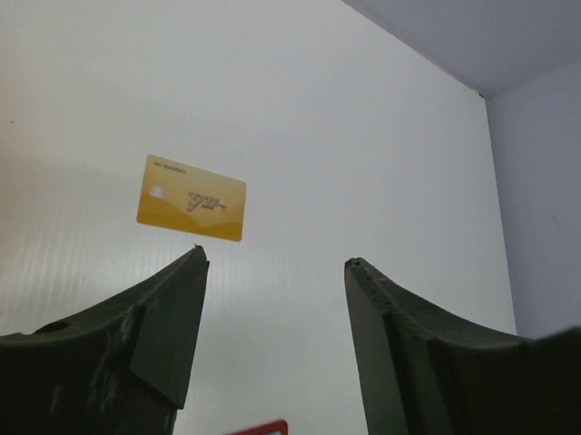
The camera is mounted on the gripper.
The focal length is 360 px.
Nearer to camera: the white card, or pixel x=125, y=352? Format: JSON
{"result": null}
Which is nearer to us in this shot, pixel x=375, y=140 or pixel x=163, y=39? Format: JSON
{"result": "pixel x=163, y=39"}
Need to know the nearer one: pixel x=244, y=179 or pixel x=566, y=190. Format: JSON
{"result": "pixel x=244, y=179"}
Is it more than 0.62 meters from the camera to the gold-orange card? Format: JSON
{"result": false}
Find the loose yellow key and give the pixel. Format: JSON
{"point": null}
